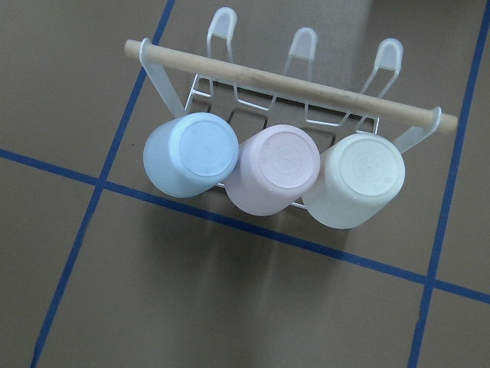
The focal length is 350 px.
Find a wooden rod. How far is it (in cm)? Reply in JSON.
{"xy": [360, 103], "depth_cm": 25.6}
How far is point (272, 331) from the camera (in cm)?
39.3
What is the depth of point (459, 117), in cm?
43.3
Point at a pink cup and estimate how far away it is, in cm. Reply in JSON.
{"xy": [278, 166], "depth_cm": 26.5}
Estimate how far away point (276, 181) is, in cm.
26.3
